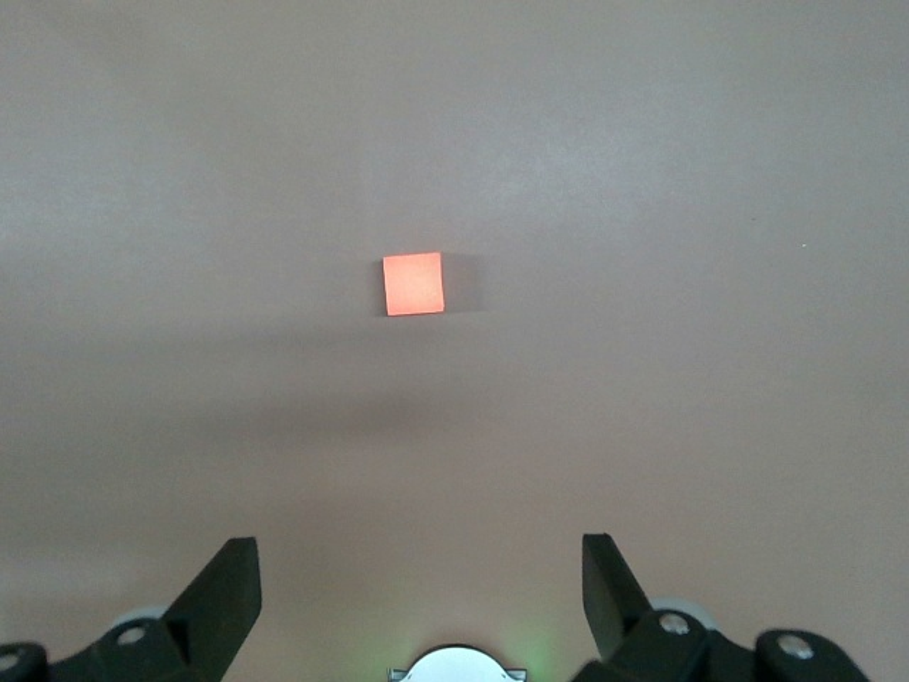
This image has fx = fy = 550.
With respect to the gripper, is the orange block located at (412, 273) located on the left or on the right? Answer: Left.
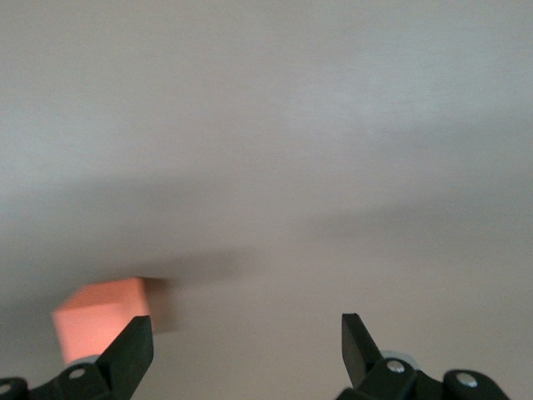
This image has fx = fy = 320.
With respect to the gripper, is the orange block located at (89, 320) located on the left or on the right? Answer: Left.
